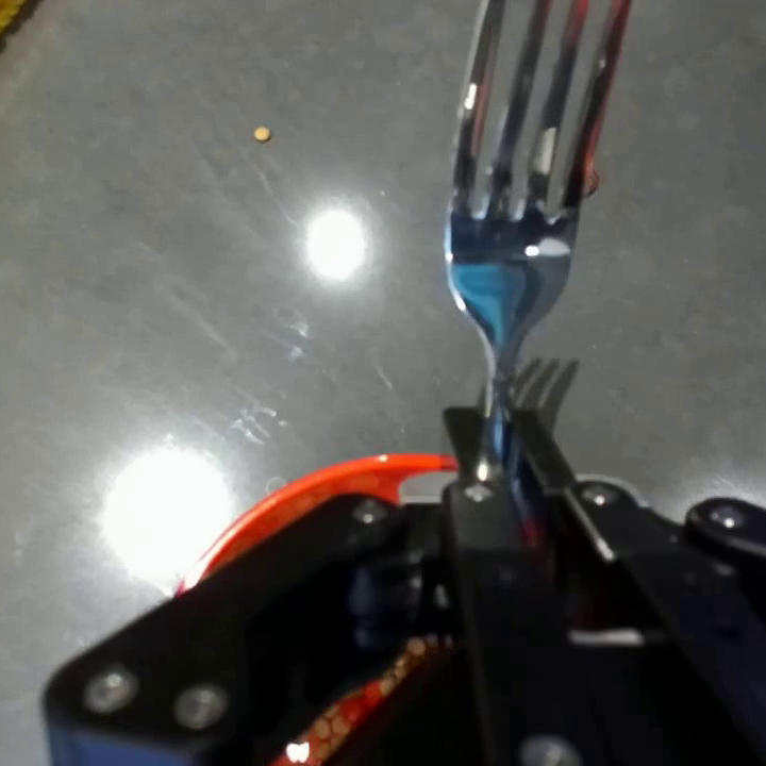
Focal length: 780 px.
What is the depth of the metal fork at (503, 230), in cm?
15.2
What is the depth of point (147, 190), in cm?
28.1
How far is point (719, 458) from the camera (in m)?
0.264
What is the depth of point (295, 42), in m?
0.300
